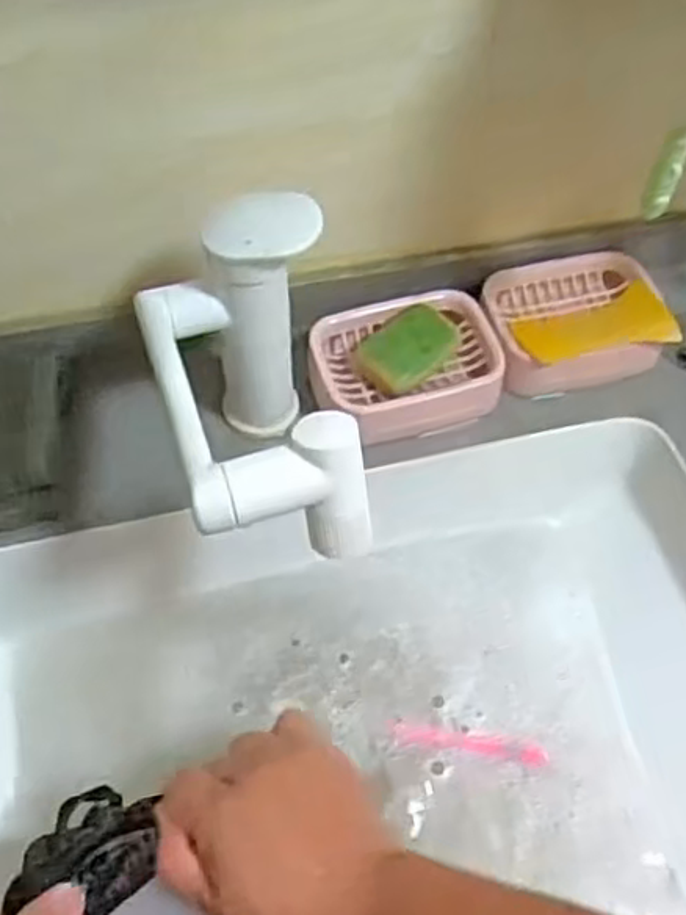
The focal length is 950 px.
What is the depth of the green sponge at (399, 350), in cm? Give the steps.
Edges: (367, 382), (445, 315)
Real size ≈ 6.9 cm
Apparent size = √((445 - 367)² + (382 - 315)²) = 103 px
Depth = focal length × real size / apparent size = 950 × 6.9 / 103 = 63.6 cm
